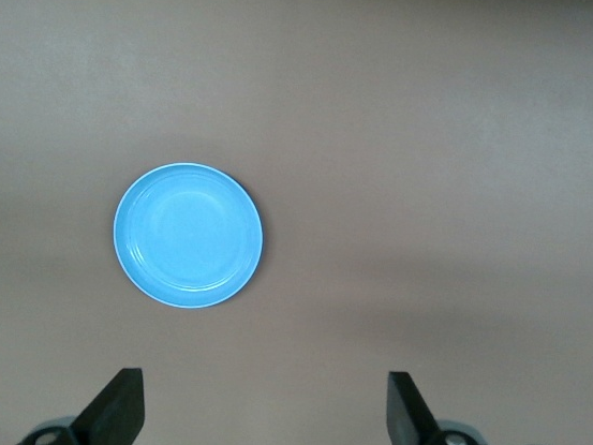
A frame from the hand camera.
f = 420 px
Input: If you stretched a string from the spot at pixel <84, 415> straight to the spot at pixel <425, 340>, how long would it be? Use meters. Roughly is fine.
Output: approx. 0.56 m
Input: Guess how far the spot at pixel <227, 216> is from the lens. Use meters. Roughly is fine.
Output: approx. 0.56 m
Input: farther from camera: the spot at pixel <84, 415> than the spot at pixel <231, 295>? Write 1 for yes and 0 for no.
Output: 0
Input: How far is the spot at pixel <312, 72> from where the picture was taken? Use meters. Roughly is fine.
Output: approx. 0.55 m
Input: Based on this photo, what's the distance between the spot at pixel <312, 72> and the spot at pixel <227, 216>? Use meters. Roughly is fine.
Output: approx. 0.22 m
Input: Compute the depth of the spot at pixel <356, 286> in camera coordinates. Use meters. Roughly is fine.
Output: approx. 0.59 m
Input: How far is the spot at pixel <474, 5> from me, looking through this camera? Use meters. Roughly is fine.
Output: approx. 0.54 m
